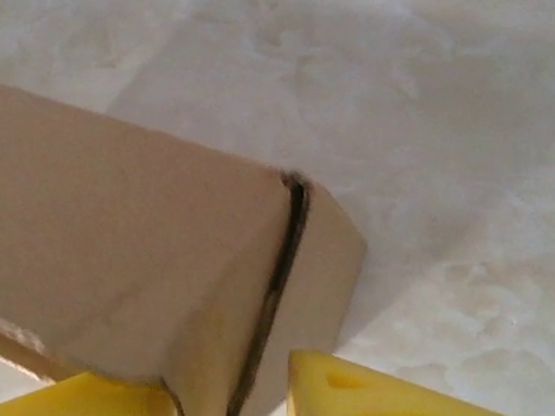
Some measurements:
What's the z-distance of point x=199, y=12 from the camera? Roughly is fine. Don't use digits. Twenty-nine centimetres
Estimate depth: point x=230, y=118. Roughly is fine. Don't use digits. Twenty-eight centimetres
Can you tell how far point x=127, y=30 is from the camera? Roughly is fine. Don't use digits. Thirty centimetres
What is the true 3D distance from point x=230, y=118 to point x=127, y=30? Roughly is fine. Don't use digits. Eight centimetres
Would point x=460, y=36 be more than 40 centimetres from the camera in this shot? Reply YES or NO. NO
